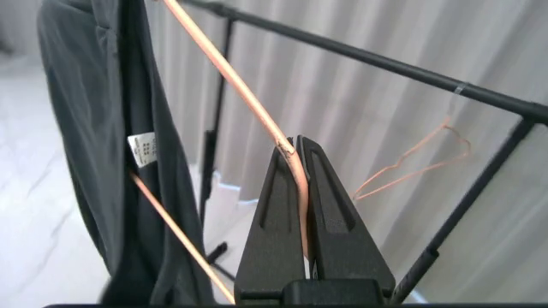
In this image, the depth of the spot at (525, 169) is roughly 95.3 centimeters.
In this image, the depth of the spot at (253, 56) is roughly 139.3 centimeters.
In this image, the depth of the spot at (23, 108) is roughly 208.1 centimeters.
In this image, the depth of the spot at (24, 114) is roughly 202.2 centimeters.
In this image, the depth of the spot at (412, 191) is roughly 116.8 centimeters.
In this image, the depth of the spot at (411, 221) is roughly 122.1 centimeters.
